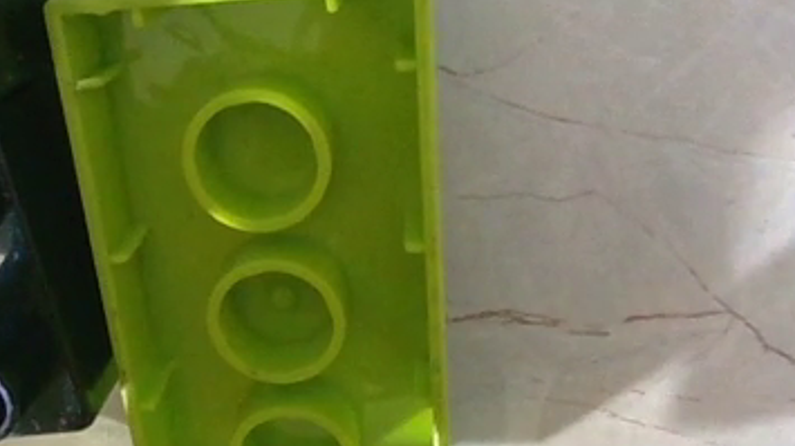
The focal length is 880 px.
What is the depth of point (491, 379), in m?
0.10
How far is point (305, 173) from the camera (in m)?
0.08
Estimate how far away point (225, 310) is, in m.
0.08
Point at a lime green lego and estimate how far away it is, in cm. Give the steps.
Pixel: (251, 119)
Opposite edges: (106, 299), (441, 280)
Apparent size = sqrt((441 - 106)^2 + (299 - 280)^2) = 336 px
Physical size ≈ 3.1 cm
Distance from the camera = focal length * physical size / apparent size = 880 * 3.1 / 336 = 8.1 cm
